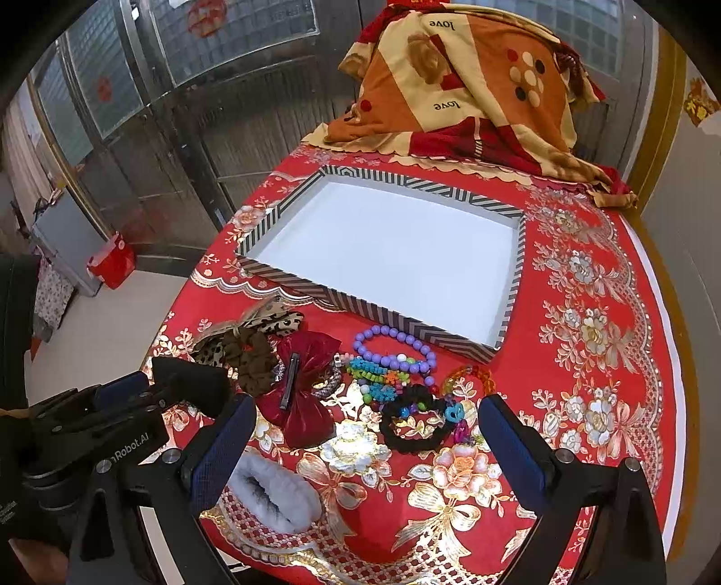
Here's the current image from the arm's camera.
Work out how far the surface at 251,364 is from the camera's viewpoint.
[a] 42.1 cm
[b] 70.3 cm
[c] 25.3 cm
=> c
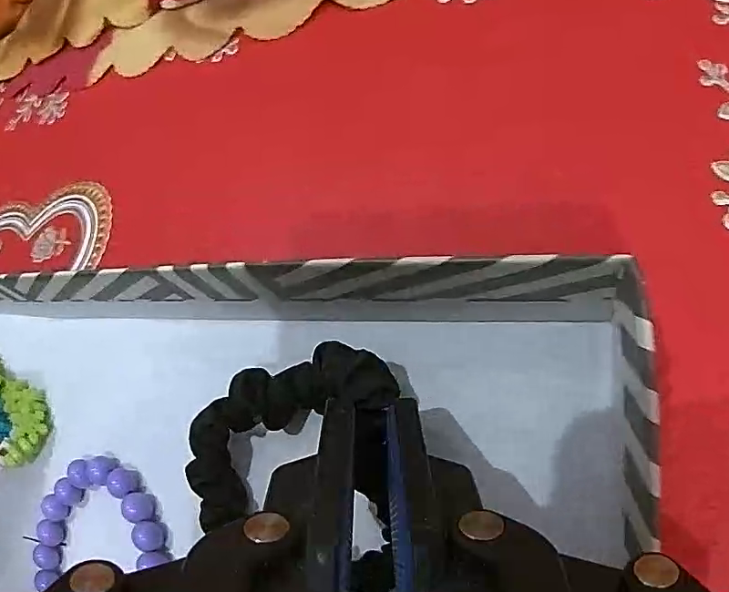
Work out how far the surface at 645,477 is from the camera's viewpoint.
[a] 4.8 cm
[b] 2.7 cm
[c] 8.6 cm
=> c
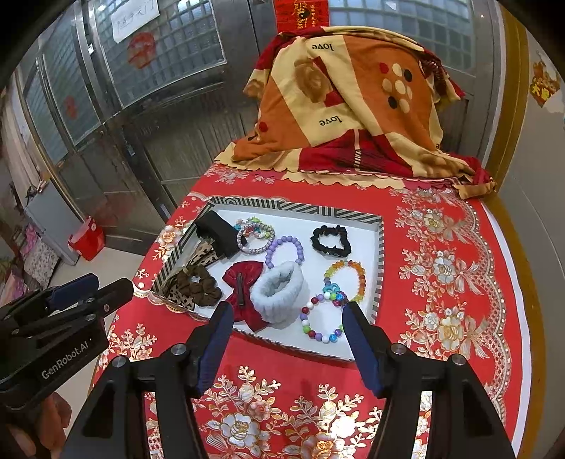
Work out how far the surface at 296,71 is from the camera's viewpoint.
[a] 62.7 cm
[b] 42.6 cm
=> b
